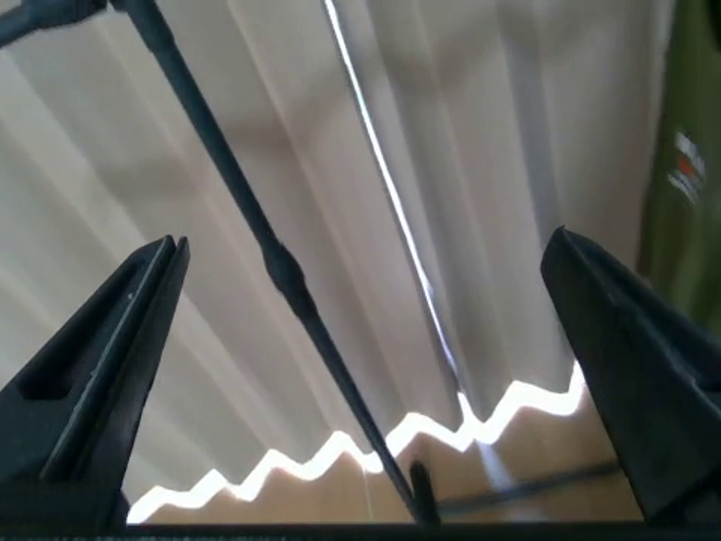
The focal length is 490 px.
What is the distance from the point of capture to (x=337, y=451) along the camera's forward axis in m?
1.117

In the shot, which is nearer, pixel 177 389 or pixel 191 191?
pixel 191 191

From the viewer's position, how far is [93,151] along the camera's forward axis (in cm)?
60.8

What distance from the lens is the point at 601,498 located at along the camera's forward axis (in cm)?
99.7

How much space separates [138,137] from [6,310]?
40.6 cm

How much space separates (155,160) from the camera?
624 millimetres

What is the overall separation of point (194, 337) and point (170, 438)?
319 millimetres

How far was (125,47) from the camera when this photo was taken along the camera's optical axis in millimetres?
538

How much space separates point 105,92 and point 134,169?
10.2 cm

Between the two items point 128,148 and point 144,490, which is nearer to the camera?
point 128,148

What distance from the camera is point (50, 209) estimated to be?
655 mm

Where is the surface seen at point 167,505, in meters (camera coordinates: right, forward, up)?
(-0.483, 1.193, -0.590)

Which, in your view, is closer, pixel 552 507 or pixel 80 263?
pixel 80 263

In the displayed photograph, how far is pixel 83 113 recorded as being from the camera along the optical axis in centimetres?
57.4

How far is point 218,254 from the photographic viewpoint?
0.735 m

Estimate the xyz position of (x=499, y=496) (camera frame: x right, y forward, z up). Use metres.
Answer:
(0.296, 1.067, -0.485)

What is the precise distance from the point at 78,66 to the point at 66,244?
27.3cm

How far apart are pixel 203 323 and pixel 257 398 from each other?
0.232 metres

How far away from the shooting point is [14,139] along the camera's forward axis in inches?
23.06

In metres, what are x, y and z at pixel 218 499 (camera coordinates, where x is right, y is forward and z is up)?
(-0.352, 1.190, -0.568)

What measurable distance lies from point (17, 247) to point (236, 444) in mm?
614
